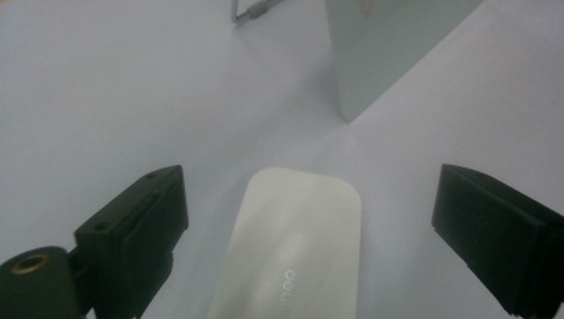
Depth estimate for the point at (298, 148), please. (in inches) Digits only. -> 7.9
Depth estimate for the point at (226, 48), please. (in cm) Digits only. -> 24.9
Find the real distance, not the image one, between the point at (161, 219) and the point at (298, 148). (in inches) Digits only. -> 5.2
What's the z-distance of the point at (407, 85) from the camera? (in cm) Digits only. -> 22.8
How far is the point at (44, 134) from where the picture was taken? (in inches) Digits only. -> 8.1
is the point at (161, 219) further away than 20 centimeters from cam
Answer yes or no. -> no
